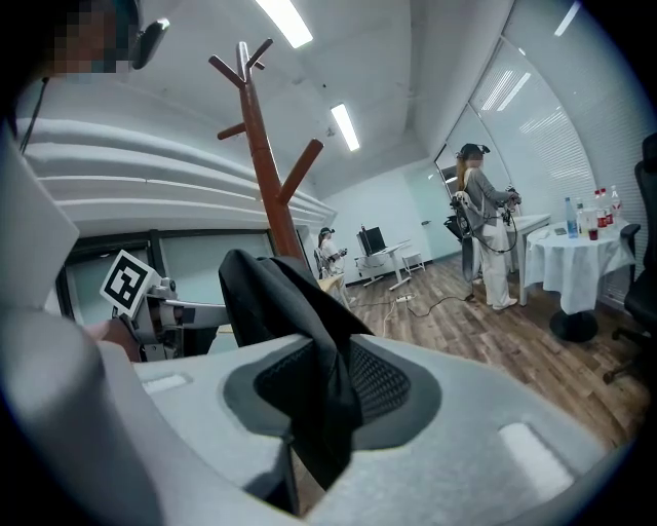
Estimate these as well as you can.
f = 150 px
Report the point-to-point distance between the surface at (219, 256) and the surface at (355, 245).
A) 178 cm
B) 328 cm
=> B
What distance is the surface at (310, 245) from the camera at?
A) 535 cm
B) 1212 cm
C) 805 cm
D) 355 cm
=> D
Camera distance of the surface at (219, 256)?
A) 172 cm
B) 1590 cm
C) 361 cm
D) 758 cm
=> A
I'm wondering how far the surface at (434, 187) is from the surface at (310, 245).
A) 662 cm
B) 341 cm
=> B
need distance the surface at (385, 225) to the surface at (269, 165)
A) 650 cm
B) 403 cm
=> B
